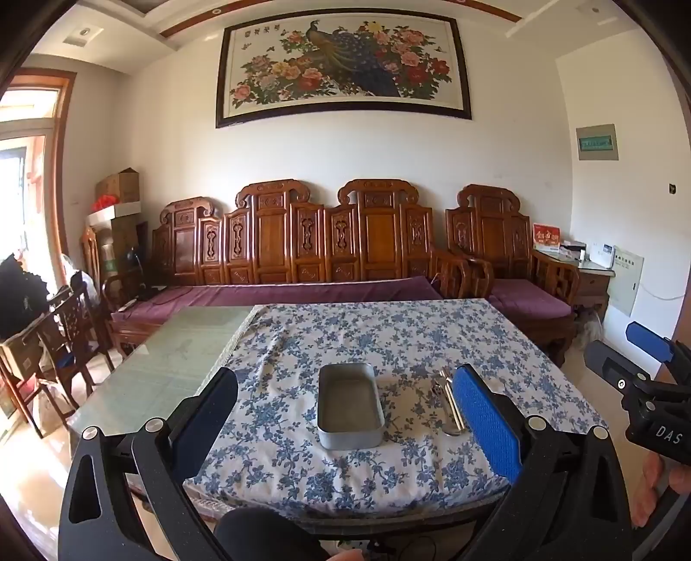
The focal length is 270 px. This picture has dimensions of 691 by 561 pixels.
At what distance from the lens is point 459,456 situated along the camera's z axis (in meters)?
0.390

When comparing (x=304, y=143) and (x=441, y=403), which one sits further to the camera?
(x=304, y=143)

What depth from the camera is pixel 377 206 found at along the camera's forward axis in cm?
163.9

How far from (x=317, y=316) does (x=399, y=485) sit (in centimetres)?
68.5

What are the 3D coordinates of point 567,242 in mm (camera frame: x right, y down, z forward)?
(1790, -410, 1552)

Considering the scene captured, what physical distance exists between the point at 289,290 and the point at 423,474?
1.322 metres

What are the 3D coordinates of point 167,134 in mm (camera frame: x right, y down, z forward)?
(-1419, -1273, 1482)

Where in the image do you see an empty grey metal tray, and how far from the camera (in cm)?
(350, 406), 54.3 cm

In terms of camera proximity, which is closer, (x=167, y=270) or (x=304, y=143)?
(x=304, y=143)

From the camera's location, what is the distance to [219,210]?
1.712 metres

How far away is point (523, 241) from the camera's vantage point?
5.280 feet

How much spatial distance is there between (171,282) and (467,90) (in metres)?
2.637

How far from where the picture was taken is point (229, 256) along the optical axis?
171.0 cm

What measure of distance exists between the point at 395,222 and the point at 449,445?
4.730ft

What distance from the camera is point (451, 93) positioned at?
1.363 metres

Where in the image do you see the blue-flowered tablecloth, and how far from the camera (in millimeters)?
[388, 337], 815 millimeters

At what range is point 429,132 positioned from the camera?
59.12 inches

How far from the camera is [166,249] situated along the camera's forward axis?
5.631 ft

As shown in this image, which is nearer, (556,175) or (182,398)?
(182,398)
